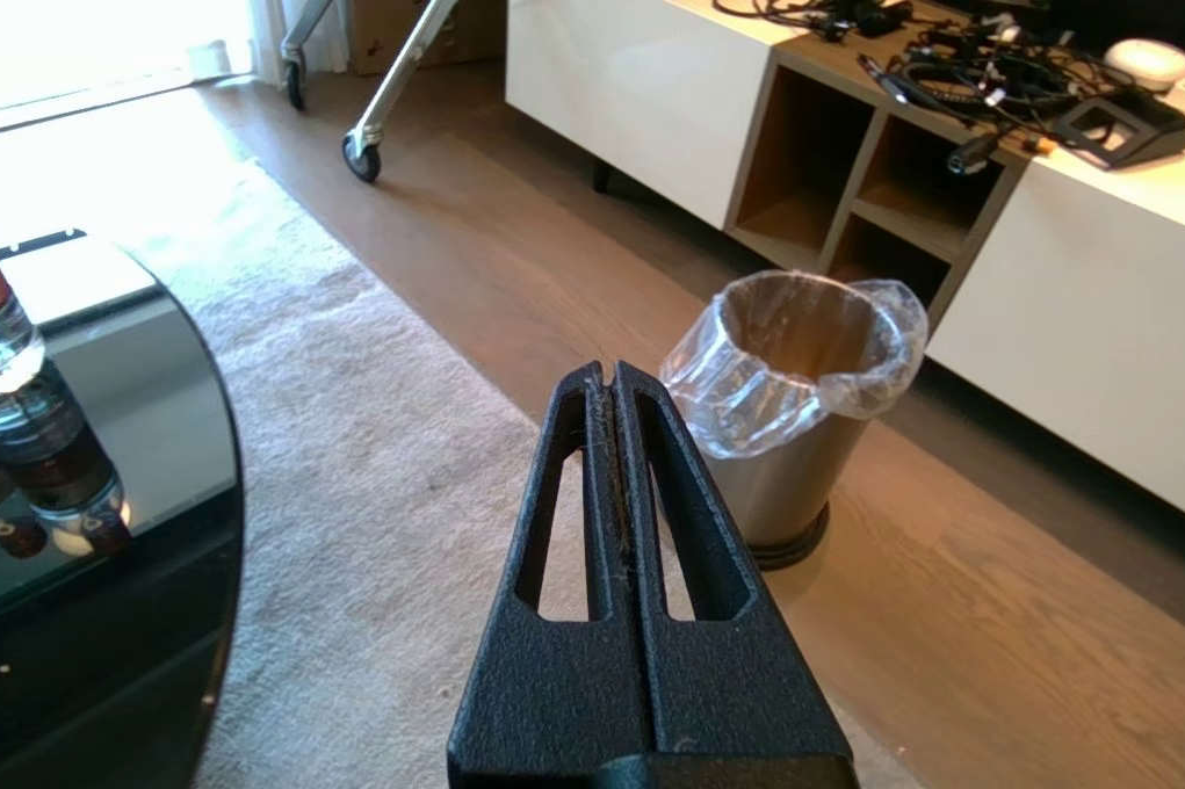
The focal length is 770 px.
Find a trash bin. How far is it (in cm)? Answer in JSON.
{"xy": [797, 357], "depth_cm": 92.9}
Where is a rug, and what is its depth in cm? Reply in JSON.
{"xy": [389, 442], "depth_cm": 106.9}
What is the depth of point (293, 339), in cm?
120.5
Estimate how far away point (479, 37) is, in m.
2.006
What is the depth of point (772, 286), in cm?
87.3
